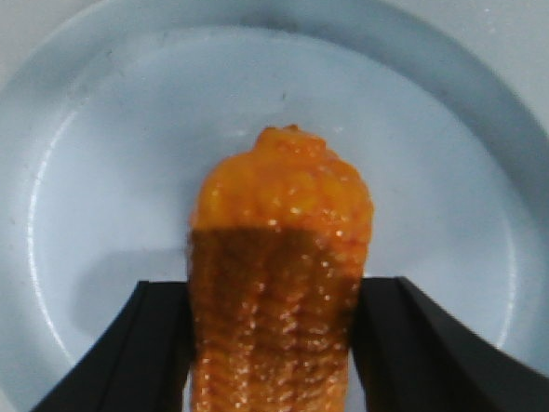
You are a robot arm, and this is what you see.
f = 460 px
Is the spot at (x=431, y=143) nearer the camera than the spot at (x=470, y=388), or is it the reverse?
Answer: the spot at (x=470, y=388)
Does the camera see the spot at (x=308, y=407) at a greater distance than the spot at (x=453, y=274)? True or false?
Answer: false
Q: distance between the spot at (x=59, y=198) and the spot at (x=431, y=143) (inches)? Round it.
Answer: 5 inches
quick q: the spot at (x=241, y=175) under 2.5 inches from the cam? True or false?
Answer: false
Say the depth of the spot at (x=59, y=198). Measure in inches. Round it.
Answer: 6 inches
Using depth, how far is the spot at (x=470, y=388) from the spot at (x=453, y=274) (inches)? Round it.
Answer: 3 inches
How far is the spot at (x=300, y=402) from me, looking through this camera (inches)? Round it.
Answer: 4 inches
